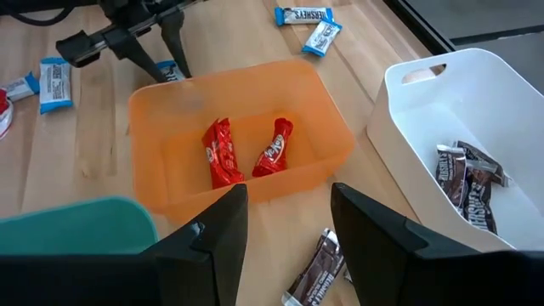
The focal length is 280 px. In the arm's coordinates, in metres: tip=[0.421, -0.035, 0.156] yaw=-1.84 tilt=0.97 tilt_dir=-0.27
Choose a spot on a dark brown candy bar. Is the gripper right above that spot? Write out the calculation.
Dark brown candy bar: at (304, 294)
Going straight down, the gripper lands at: (282, 277)
Gap right in the picture ≈ 0.017 m
Gap up in the picture ≈ -0.015 m
Picture right, in the arm's axes = (cos(yaw), sin(yaw)) = (cos(-1.84), sin(-1.84)) = (-0.266, -0.964)
Picture up, in the arm's axes = (-sin(yaw), cos(yaw)) = (0.964, -0.266)
Move = gap right × picture right + gap up × picture up = 0.017 × (-0.266, -0.964) + (-0.015) × (0.964, -0.266) = (-0.019, -0.012) m
Target = tip + move = (0.421, -0.035) + (-0.019, -0.012) = (0.402, -0.047) m
Length of the move = √((-0.019)² + (-0.012)²) = 0.022 m
Lined up (within 0.02 m)? 0.022 ≥ 0.02, so no
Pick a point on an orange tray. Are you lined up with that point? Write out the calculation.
Orange tray: at (257, 93)
Going straight down, the gripper lands at: (282, 277)
Gap right in the picture ≈ -0.026 m
Gap up in the picture ≈ 0.182 m
Picture right, in the arm's axes = (cos(yaw), sin(yaw)) = (cos(-1.84), sin(-1.84)) = (-0.266, -0.964)
Picture up, in the arm's axes = (-sin(yaw), cos(yaw)) = (0.964, -0.266)
Move = gap right × picture right + gap up × picture up = -0.026 × (-0.266, -0.964) + 0.182 × (0.964, -0.266) = (0.182, -0.023) m
Target = tip + move = (0.421, -0.035) + (0.182, -0.023) = (0.603, -0.058) m
Length of the move = √(0.182² + (-0.023)²) = 0.183 m
Lined up (within 0.02 m)? 0.183 ≥ 0.02, so no
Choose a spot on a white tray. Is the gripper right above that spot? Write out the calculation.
White tray: at (474, 105)
Going straight down, the gripper lands at: (282, 277)
Gap right in the picture ≈ 0.226 m
Gap up in the picture ≈ 0.178 m
Picture right, in the arm's axes = (cos(yaw), sin(yaw)) = (cos(-1.84), sin(-1.84)) = (-0.266, -0.964)
Picture up, in the arm's axes = (-sin(yaw), cos(yaw)) = (0.964, -0.266)
Move = gap right × picture right + gap up × picture up = 0.226 × (-0.266, -0.964) + 0.178 × (0.964, -0.266) = (0.111, -0.265) m
Target = tip + move = (0.421, -0.035) + (0.111, -0.265) = (0.532, -0.300) m
Length of the move = √(0.111² + (-0.265)²) = 0.287 m
Lined up (within 0.02 m)? 0.287 ≥ 0.02, so no
